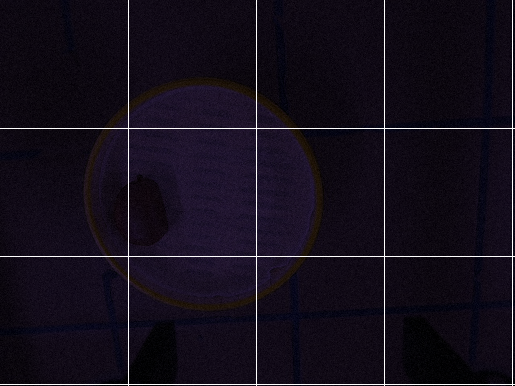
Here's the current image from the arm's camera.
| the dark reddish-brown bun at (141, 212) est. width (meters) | 0.046 |
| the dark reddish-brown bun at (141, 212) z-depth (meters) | 0.349 |
